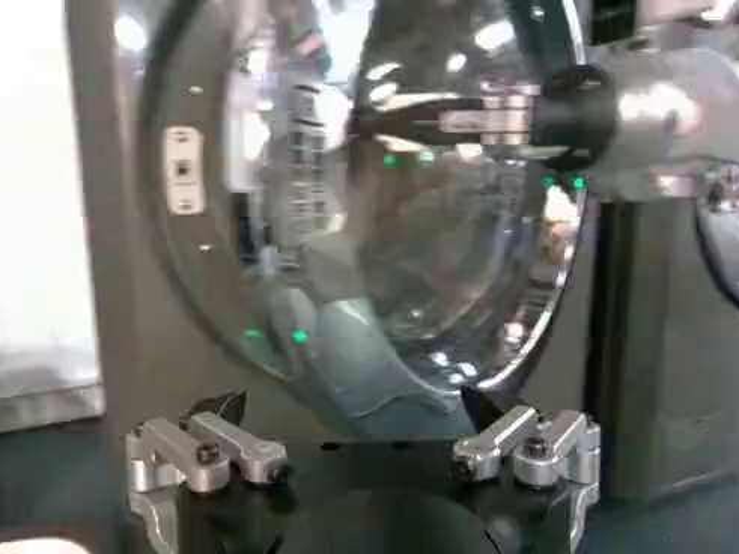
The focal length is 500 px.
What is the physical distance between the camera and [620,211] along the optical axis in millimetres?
774

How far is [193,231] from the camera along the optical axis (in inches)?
19.50

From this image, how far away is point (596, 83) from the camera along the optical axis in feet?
1.097

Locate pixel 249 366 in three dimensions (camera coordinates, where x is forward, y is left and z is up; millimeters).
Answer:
(532, 132, -97)

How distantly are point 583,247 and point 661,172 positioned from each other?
1.260 feet

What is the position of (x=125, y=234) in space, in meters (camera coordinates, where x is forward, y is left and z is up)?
(0.468, 0.238, 0.042)

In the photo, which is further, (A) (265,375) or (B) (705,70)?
(A) (265,375)

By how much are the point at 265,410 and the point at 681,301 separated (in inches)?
26.49

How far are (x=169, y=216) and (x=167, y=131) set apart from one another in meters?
0.082

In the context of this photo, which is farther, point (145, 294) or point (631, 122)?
point (145, 294)

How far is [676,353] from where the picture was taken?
833 mm

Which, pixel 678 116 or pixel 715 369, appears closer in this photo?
pixel 678 116

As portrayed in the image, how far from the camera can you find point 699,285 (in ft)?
2.709

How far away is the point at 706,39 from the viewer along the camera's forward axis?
30.06 inches

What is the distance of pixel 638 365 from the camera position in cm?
80.4

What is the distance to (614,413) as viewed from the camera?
32.02 inches

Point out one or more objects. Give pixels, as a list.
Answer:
- door (426, 228)

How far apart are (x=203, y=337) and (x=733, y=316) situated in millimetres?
879
